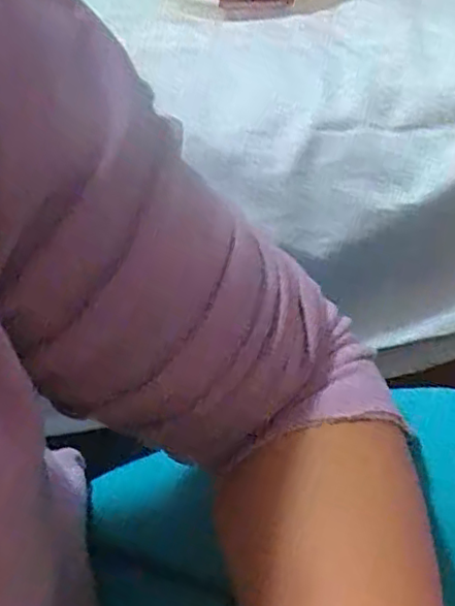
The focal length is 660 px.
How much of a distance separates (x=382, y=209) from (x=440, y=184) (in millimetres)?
39

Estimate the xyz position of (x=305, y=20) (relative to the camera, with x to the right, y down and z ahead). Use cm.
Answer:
(6.3, -22.5, 53.7)

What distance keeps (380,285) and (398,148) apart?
89 mm

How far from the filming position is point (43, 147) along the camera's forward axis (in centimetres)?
17.0

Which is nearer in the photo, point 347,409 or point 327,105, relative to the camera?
point 347,409

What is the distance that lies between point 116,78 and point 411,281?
297 millimetres

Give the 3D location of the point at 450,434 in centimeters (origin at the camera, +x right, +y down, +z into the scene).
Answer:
(11.1, 6.6, 32.3)

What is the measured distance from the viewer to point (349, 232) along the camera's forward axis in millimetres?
426

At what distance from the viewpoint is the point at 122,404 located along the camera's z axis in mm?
227

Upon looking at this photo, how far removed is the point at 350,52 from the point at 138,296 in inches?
13.45

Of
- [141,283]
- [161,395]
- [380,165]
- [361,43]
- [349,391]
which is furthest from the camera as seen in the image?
[361,43]

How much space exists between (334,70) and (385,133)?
0.07 metres

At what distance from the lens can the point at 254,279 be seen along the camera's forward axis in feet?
0.78

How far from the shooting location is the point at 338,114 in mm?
432

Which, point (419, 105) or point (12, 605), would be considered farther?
point (419, 105)

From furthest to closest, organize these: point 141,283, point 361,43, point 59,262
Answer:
point 361,43
point 141,283
point 59,262

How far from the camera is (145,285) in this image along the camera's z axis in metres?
0.21

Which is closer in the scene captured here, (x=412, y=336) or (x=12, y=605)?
(x=12, y=605)

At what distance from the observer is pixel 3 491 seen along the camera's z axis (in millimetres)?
194

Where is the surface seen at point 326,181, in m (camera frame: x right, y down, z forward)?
(0.063, -0.076, 0.418)

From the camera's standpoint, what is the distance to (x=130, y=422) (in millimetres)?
236

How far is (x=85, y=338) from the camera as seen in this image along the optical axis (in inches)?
7.99

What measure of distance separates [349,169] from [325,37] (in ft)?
0.47
